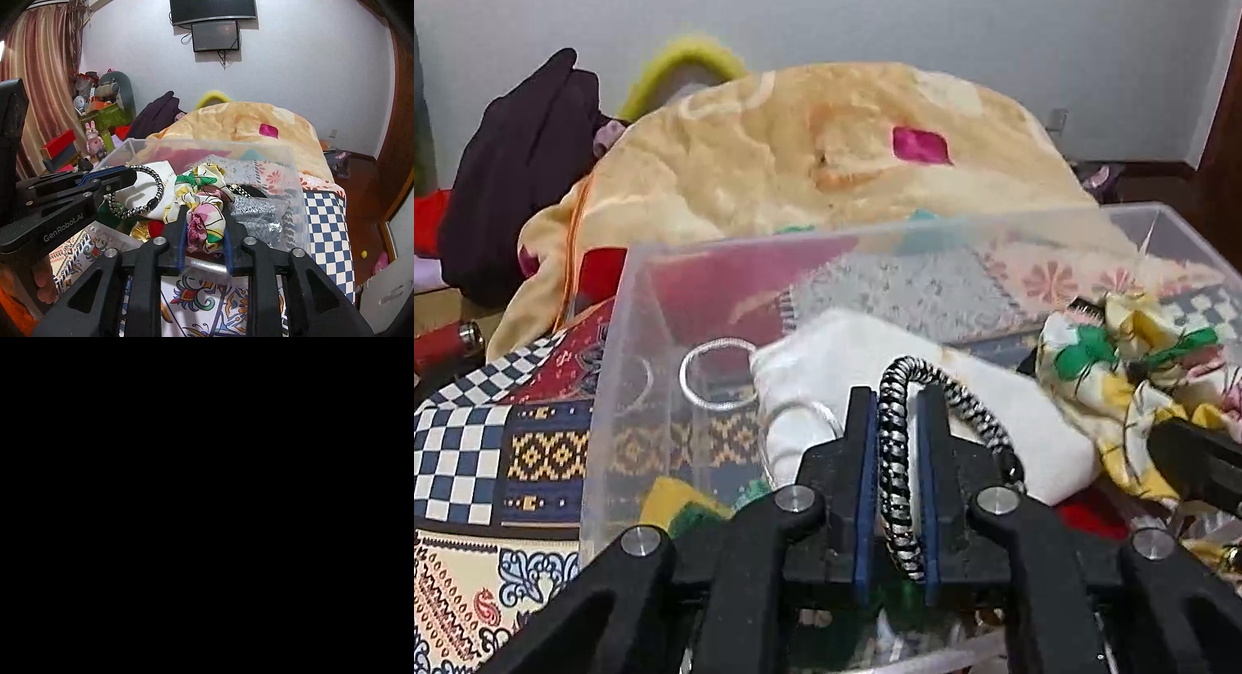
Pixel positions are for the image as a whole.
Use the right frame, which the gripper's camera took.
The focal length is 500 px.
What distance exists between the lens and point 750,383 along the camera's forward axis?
23.7 cm

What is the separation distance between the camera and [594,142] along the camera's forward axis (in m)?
0.710

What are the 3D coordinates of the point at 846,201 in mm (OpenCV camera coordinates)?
(21, -155, 567)

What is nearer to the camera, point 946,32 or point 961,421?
point 961,421

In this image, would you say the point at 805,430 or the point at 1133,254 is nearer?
the point at 805,430

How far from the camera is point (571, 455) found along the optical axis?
0.209m

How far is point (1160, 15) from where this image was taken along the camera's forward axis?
132.0 centimetres

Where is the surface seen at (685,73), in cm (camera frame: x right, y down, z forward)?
(-43.5, -73.1, 126.3)

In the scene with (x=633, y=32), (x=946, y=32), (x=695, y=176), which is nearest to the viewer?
(x=695, y=176)

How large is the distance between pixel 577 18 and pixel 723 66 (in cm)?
47.5

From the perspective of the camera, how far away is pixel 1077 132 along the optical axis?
1665 mm

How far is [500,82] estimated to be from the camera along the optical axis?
113.6 cm

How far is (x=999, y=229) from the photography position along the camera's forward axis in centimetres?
20.9

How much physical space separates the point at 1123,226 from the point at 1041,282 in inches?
2.06

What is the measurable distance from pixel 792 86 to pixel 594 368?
0.535 meters

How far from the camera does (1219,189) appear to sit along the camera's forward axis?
5.496 ft

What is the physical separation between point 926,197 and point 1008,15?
1244mm
